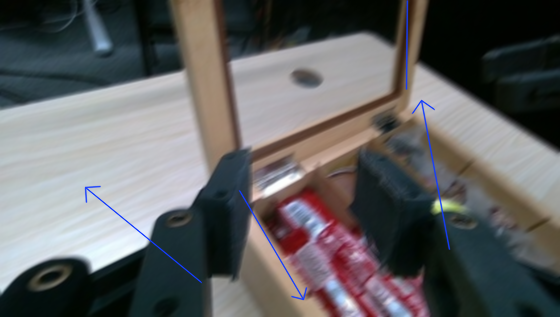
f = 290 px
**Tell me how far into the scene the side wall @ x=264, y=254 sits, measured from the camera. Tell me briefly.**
0.172 meters.

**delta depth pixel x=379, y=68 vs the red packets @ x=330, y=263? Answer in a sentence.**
That's about 0.089 meters.

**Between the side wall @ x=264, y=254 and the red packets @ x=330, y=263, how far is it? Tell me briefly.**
Roughly 0.044 meters in a straight line.

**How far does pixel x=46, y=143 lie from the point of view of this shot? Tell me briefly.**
Around 0.285 meters.

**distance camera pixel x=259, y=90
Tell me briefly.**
Looks like 0.193 meters.

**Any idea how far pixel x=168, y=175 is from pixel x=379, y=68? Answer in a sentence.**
They're about 0.230 meters apart.

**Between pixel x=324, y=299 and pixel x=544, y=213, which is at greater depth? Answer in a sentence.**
Pixel x=544, y=213 is the more distant one.

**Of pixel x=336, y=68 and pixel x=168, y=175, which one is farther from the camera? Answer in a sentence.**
Pixel x=168, y=175 is more distant.

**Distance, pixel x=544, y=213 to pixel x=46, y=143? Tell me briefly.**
~0.460 meters

